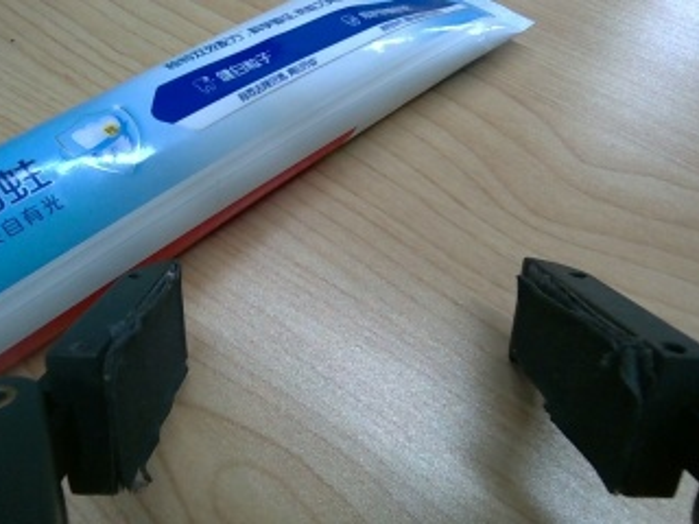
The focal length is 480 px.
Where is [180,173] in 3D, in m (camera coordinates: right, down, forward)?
(-0.035, -0.018, 0.096)

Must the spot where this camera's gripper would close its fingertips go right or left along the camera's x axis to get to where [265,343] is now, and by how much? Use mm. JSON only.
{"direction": "left", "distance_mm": 18}

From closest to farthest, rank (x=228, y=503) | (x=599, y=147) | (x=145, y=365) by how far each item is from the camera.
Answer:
(x=145, y=365), (x=228, y=503), (x=599, y=147)

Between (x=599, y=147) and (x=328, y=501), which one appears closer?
(x=328, y=501)

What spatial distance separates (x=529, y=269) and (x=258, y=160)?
61 millimetres

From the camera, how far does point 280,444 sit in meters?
0.096

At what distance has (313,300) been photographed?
112mm

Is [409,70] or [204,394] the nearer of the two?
[204,394]

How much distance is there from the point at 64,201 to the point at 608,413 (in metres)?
0.095

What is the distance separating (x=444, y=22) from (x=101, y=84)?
107 millimetres

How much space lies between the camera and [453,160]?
0.136 metres

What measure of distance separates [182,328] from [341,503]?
46mm

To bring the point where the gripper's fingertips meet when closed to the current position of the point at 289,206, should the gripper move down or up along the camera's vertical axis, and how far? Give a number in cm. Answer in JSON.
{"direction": "up", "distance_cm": 2.1}

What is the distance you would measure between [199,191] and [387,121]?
2.61 inches

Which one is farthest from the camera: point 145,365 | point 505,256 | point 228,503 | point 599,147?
point 599,147

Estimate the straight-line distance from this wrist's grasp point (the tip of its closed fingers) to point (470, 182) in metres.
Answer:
0.049

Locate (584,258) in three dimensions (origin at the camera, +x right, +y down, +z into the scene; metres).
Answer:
(0.058, -0.001, 0.123)

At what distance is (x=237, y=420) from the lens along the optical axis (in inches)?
3.85

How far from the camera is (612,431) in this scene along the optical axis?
66 millimetres

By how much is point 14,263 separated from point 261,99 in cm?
6.0

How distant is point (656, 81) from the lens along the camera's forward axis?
0.157 metres

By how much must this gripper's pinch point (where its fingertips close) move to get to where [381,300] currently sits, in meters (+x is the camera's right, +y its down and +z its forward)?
(0.009, 0.003, 0.001)

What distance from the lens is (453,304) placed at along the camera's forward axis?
114 millimetres

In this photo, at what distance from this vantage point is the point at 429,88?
0.492 ft

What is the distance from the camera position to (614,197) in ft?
0.438

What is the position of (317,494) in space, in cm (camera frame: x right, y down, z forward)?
(-0.6, 4.5, 9.2)
